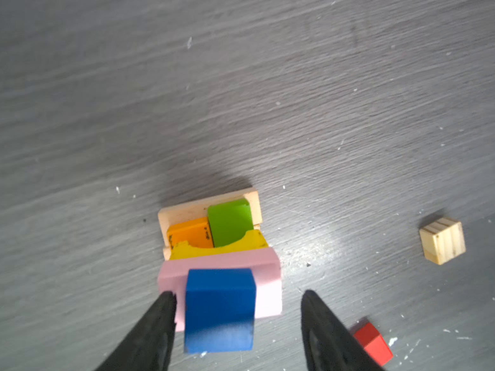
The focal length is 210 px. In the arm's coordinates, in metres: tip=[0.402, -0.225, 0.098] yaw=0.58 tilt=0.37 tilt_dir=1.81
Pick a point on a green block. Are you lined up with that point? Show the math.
Green block: pixel (229, 217)
Where the gripper would land: (233, 307)
Gap right in the image ~ 0.005 m
Gap up in the image ~ 0.024 m
Image right, in the arm's axes = (cos(yaw), sin(yaw)) = (cos(0.58), sin(0.58)) = (0.836, 0.548)
Image up, in the arm's axes = (-sin(yaw), cos(yaw)) = (-0.548, 0.836)
Move = gap right * image right + gap up * image up = 0.005 * (0.836, 0.548) + 0.024 * (-0.548, 0.836) = (-0.009, 0.023) m
New position = tip + move = (0.402, -0.225) + (-0.009, 0.023) = (0.393, -0.202) m
Distance to move = sqrt((-0.009)**2 + 0.023**2) = 0.025 m
Lined up (within 0.02 m)? 0.025 >= 0.02, so no
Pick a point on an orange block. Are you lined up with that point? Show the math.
Orange block: pixel (191, 231)
Where the gripper would land: (233, 307)
Gap right in the image ~ -0.020 m
Gap up in the image ~ 0.015 m
Image right, in the arm's axes = (cos(yaw), sin(yaw)) = (cos(0.58), sin(0.58)) = (0.836, 0.548)
Image up, in the arm's axes = (-sin(yaw), cos(yaw)) = (-0.548, 0.836)
Move = gap right * image right + gap up * image up = -0.020 * (0.836, 0.548) + 0.015 * (-0.548, 0.836) = (-0.025, 0.002) m
New position = tip + move = (0.402, -0.225) + (-0.025, 0.002) = (0.377, -0.223) m
Distance to move = sqrt((-0.025)**2 + 0.002**2) = 0.025 m
Lined up (within 0.02 m)? 0.025 >= 0.02, so no
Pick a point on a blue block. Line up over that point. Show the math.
Blue block: pixel (221, 291)
Where the gripper would land: (233, 307)
Gap right in the image ~ -0.005 m
Gap up in the image ~ 0.010 m
Image right, in the arm's axes = (cos(yaw), sin(yaw)) = (cos(0.58), sin(0.58)) = (0.836, 0.548)
Image up, in the arm's axes = (-sin(yaw), cos(yaw)) = (-0.548, 0.836)
Move = gap right * image right + gap up * image up = -0.005 * (0.836, 0.548) + 0.010 * (-0.548, 0.836) = (-0.010, 0.006) m
New position = tip + move = (0.402, -0.225) + (-0.010, 0.006) = (0.392, -0.219) m
Distance to move = sqrt((-0.010)**2 + 0.006**2) = 0.012 m
Lined up before moving (within 0.02 m)? 0.012 < 0.02, so yes
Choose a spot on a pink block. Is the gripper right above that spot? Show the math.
Pink block: pixel (261, 260)
Where the gripper would land: (233, 307)
Gap right in the image ~ 0.017 m
Gap up in the image ~ 0.013 m
Image right, in the arm's axes = (cos(yaw), sin(yaw)) = (cos(0.58), sin(0.58)) = (0.836, 0.548)
Image up, in the arm's axes = (-sin(yaw), cos(yaw)) = (-0.548, 0.836)
Move = gap right * image right + gap up * image up = 0.017 * (0.836, 0.548) + 0.013 * (-0.548, 0.836) = (0.007, 0.020) m
New position = tip + move = (0.402, -0.225) + (0.007, 0.020) = (0.409, -0.205) m
Distance to move = sqrt(0.007**2 + 0.020**2) = 0.021 m
Lined up (within 0.02 m)? 0.021 >= 0.02, so no
